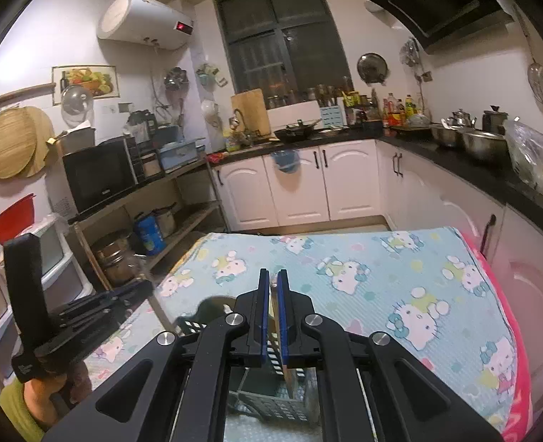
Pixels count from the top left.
[request] Is the basket @ (x=271, y=405) nearer to the camera than pixel (x=102, y=223), or the other way round?
[reply] the basket @ (x=271, y=405)
[request] The basket @ (x=271, y=405) to pixel (x=102, y=223), how far?
[reply] approx. 53.6 inches
[request] Can you tell how far pixel (x=282, y=136) is from the camera?
[reply] approx. 60.2 inches
[request] Is pixel (x=293, y=351) more remote from the camera than pixel (x=409, y=253)?
[reply] no
